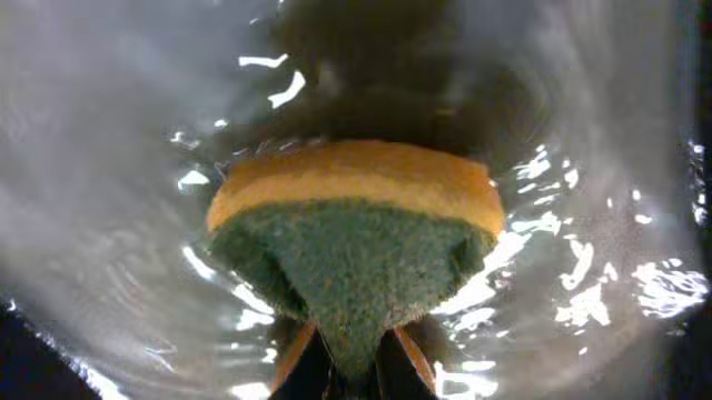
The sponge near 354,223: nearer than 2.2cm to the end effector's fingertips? no
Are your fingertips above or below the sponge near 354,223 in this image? below
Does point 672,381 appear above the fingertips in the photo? no
